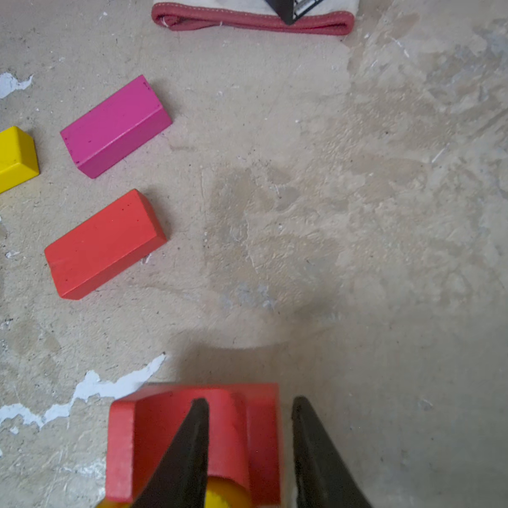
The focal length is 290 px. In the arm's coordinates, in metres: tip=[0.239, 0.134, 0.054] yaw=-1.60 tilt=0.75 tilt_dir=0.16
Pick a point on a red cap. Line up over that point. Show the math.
Red cap: at (149, 435)
Where the gripper would land: (247, 410)
Error right in the image ~ -0.037 m
Error up in the image ~ -0.009 m
Image right, in the arm's axes = (cos(yaw), sin(yaw)) = (cos(-1.60), sin(-1.60)) = (-0.029, -1.000)
Image up, in the arm's axes = (-sin(yaw), cos(yaw)) = (1.000, -0.029)
Move = error right * image right + error up * image up = -0.037 * (-0.029, -1.000) + (-0.009) * (1.000, -0.029) = (-0.008, 0.037) m
New position = tip + move = (0.239, 0.134) + (-0.008, 0.037) = (0.231, 0.171) m
Length of the move = sqrt((-0.008)**2 + 0.037**2) = 0.038 m
Lined up before moving (within 0.02 m)? 0.038 >= 0.02, so no
